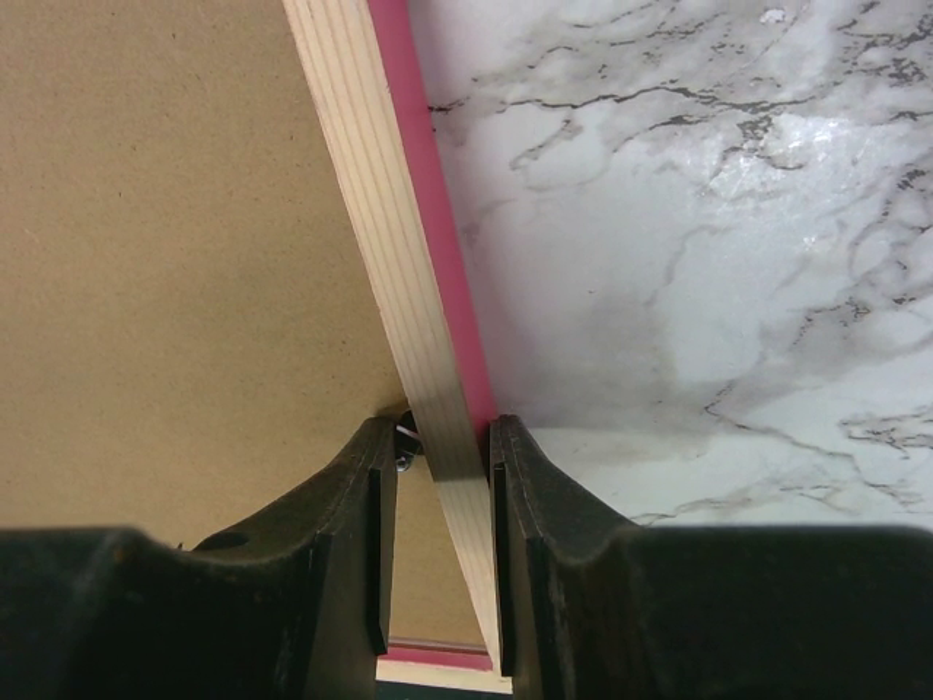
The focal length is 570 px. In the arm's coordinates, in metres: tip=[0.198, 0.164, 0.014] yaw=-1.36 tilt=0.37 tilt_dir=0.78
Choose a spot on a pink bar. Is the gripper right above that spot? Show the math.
Pink bar: pixel (471, 349)
Where the gripper would land: (446, 428)
Offset right in the image ≈ 0.006 m
Offset up in the image ≈ 0.023 m
Image right, in the arm's axes = (cos(yaw), sin(yaw)) = (cos(-1.36), sin(-1.36)) = (0.209, -0.978)
Image up, in the arm's axes = (-sin(yaw), cos(yaw)) = (0.978, 0.209)
Move = offset right · image right + offset up · image up = 0.006 · (0.209, -0.978) + 0.023 · (0.978, 0.209) = (0.024, -0.001) m
Goal = tip + move = (0.198, 0.164) + (0.024, -0.001) = (0.222, 0.163) m
Distance to move = √(0.024² + (-0.001)²) = 0.024 m
Lined up (within 0.02 m)? 0.024 ≥ 0.02, so no
